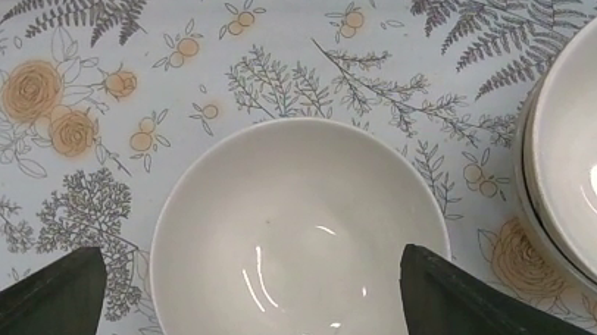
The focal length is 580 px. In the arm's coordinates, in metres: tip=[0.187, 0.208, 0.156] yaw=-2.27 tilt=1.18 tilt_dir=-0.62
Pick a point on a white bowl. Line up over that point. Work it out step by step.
White bowl: pixel (287, 227)
Where the gripper would land: (307, 308)
Error right in the image ≈ -0.009 m
Error up in the image ≈ 0.040 m
Image right, in the arm's axes = (cos(yaw), sin(yaw)) = (cos(-2.27), sin(-2.27)) = (-0.644, -0.765)
Image up, in the arm's axes = (-sin(yaw), cos(yaw)) = (0.765, -0.644)
Move = error right × image right + error up × image up = -0.009 × (-0.644, -0.765) + 0.040 × (0.765, -0.644) = (0.036, -0.019) m
New position = tip + move = (0.187, 0.208) + (0.036, -0.019) = (0.223, 0.189) m
Length of the move = √(0.036² + (-0.019)²) = 0.041 m
Lined up already (within 0.02 m)? 0.041 ≥ 0.02, so no
